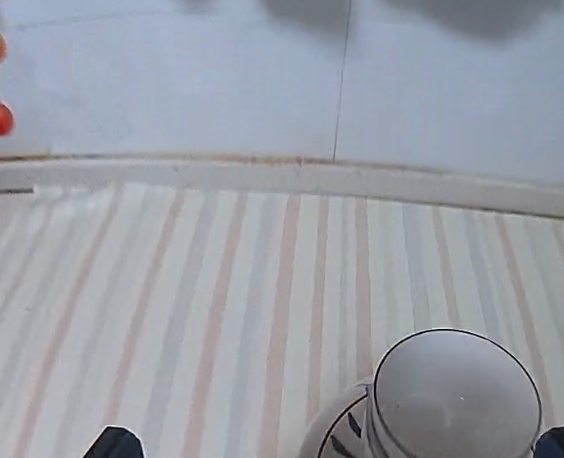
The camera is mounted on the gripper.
Estimate, in the real 3D scene, the distance from pixel (x=525, y=173) to pixel (x=284, y=179). (in centimetres) Return JSON.
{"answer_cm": 31.0}
How far is pixel (x=243, y=317) from me, looking through this camera? (in centimetres) Return JSON.
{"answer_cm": 49.7}
Locate the mat and estimate the distance from the camera (centimetres). Return JSON.
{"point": [201, 321], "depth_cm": 49.4}
